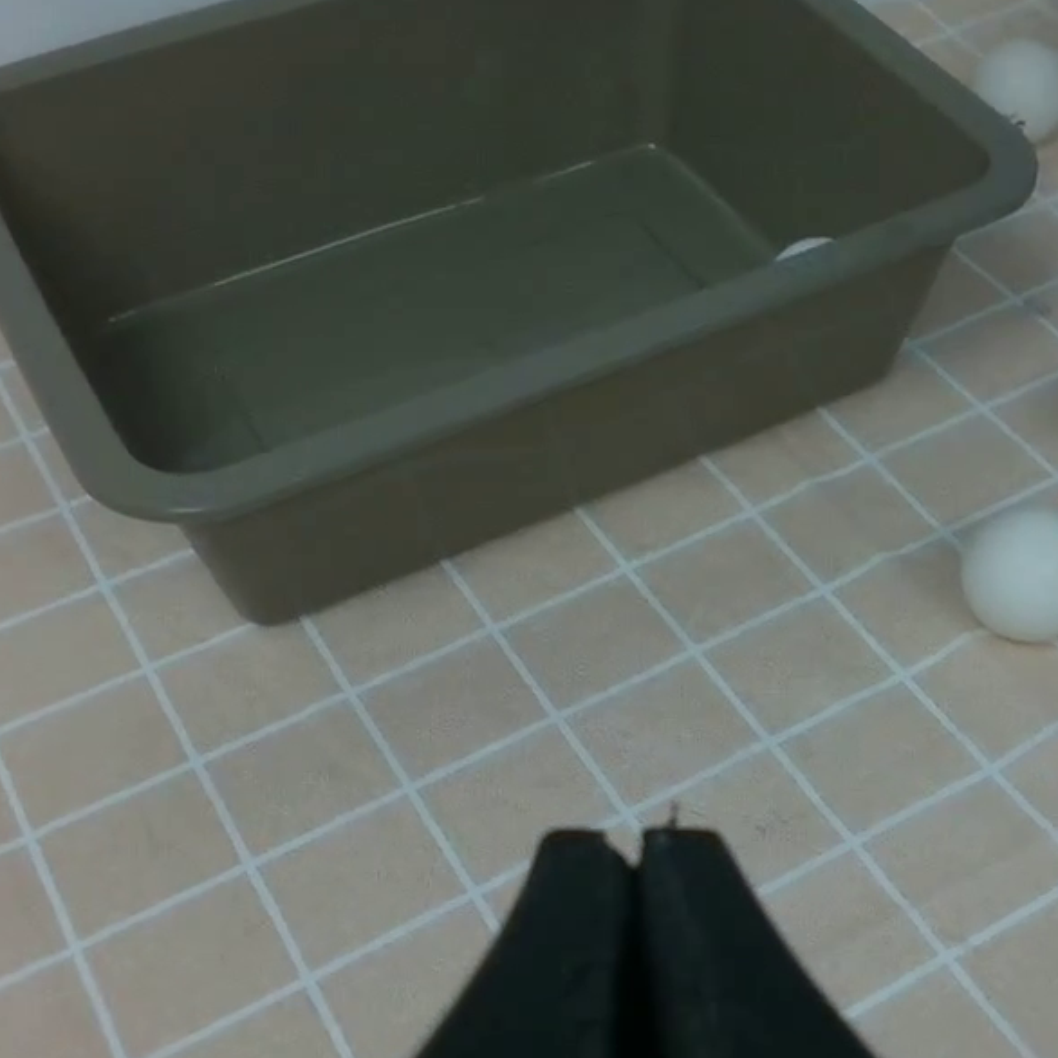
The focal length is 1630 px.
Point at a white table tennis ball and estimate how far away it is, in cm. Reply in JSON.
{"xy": [1028, 564], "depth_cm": 47.8}
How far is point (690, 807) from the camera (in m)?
0.458
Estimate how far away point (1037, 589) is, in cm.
47.7
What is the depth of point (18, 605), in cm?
51.1
